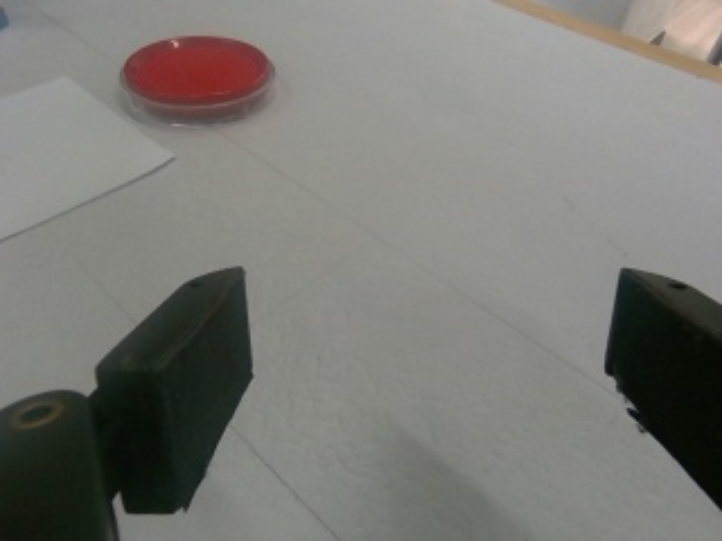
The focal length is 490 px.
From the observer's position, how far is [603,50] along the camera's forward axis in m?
0.355

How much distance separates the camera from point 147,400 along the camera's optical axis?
0.064 metres

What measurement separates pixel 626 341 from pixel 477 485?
0.224 ft

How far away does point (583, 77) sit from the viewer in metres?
0.322

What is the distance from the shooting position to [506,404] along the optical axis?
154mm

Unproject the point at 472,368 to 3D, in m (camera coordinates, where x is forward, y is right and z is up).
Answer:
(0.163, 0.038, -0.033)

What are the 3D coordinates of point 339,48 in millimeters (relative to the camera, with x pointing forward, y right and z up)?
(328, -14, 149)

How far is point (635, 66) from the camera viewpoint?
0.340m

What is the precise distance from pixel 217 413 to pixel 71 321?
0.113 m

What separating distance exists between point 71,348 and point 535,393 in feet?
0.493

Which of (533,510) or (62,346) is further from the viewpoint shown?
(62,346)

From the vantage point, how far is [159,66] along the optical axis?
10.51 inches

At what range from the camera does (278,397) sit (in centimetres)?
15.2

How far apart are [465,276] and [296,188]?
8.6 centimetres

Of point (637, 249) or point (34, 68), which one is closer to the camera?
point (637, 249)

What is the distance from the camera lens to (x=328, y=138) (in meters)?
0.253

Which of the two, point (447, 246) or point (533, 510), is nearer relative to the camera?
point (533, 510)

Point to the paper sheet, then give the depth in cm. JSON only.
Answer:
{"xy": [10, 165], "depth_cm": 22.2}
